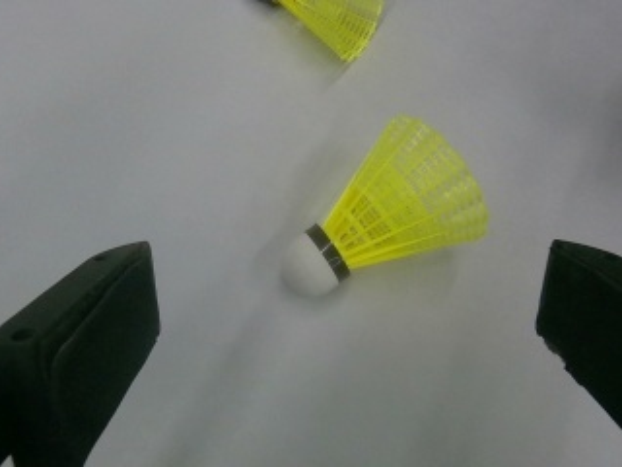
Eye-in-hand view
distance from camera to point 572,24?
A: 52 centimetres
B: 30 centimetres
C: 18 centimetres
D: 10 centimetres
B
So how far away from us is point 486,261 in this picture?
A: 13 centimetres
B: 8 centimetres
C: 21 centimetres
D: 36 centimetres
C
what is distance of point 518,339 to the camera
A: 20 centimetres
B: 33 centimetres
A
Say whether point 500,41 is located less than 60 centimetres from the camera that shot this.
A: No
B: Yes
B
